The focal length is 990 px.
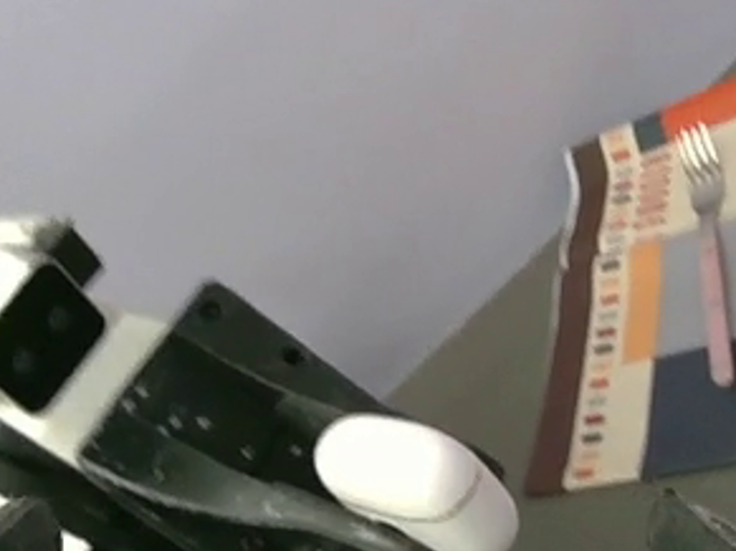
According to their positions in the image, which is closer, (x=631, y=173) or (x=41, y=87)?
(x=41, y=87)

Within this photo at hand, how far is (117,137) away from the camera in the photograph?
707mm

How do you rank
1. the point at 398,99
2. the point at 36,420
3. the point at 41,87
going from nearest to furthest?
the point at 36,420
the point at 41,87
the point at 398,99

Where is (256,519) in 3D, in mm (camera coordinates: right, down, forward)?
(-31, 68, 272)

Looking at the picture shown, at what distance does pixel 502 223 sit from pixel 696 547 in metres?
0.711

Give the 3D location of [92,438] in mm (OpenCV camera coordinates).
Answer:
(-84, 50, 298)

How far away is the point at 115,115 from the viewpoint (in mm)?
699

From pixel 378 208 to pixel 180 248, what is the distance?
15.6cm

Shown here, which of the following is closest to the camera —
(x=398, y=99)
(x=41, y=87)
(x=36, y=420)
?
(x=36, y=420)

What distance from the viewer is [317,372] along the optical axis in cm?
30.2

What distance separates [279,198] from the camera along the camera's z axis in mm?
762

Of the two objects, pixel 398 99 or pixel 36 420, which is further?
pixel 398 99

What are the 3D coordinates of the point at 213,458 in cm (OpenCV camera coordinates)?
(-4.9, 5.9, 31.4)

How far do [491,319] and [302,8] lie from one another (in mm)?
267

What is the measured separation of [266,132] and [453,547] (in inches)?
21.09

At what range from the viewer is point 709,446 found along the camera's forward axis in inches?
22.09

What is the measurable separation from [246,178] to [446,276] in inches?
7.58

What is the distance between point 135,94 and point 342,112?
0.150 meters

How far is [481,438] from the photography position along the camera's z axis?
27.35 inches

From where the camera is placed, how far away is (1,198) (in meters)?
0.699

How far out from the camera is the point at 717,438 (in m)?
0.561

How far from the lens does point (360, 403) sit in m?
0.289
